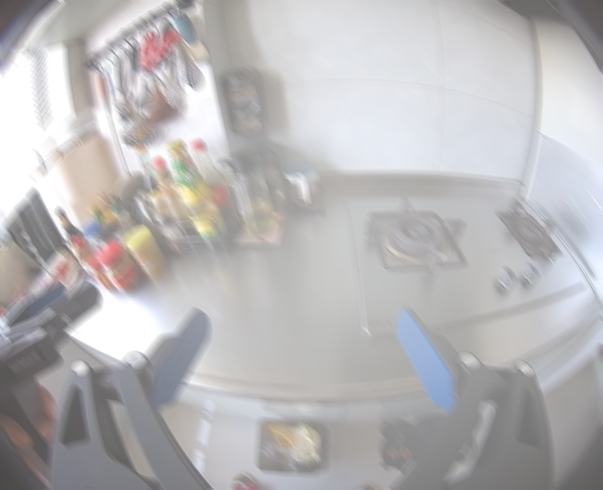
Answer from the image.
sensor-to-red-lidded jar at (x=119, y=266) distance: 41.5 cm
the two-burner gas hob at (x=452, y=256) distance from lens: 41.8 cm
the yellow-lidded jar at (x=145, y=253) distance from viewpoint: 45.5 cm
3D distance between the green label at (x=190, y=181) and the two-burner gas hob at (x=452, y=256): 56.6 cm
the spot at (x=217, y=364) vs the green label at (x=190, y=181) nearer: the spot at (x=217, y=364)
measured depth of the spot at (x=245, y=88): 45.0 cm
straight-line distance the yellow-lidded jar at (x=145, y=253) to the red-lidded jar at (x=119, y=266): 7.6 cm
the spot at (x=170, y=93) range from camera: 39.1 cm
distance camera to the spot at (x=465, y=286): 35.5 cm
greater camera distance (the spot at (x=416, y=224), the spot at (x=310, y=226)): the spot at (x=310, y=226)
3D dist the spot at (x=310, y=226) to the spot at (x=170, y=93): 48.5 cm
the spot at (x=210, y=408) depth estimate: 73.6 cm
